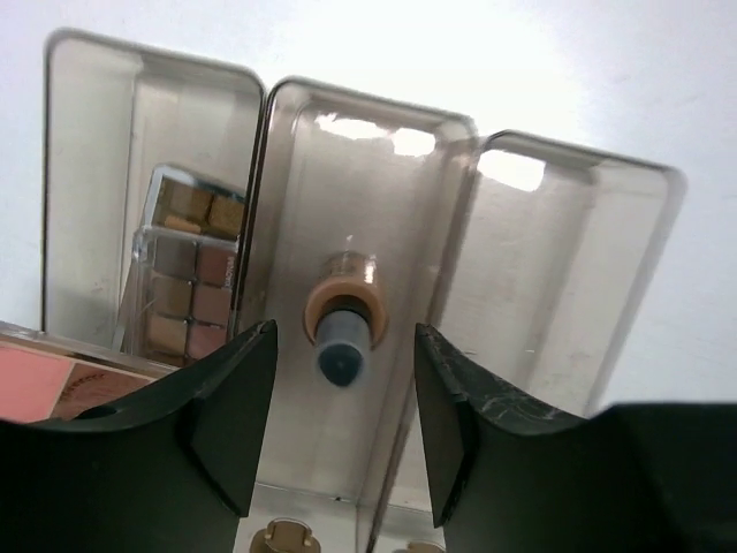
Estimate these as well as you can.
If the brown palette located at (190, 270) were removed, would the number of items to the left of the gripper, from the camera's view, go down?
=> Yes.
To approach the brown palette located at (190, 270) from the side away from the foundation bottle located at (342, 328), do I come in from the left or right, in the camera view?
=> Left.
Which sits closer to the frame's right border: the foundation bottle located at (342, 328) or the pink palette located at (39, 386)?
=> The foundation bottle.
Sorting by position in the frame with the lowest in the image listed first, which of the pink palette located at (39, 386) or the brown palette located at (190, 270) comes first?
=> The pink palette.
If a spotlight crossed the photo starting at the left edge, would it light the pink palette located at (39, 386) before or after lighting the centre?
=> Before.
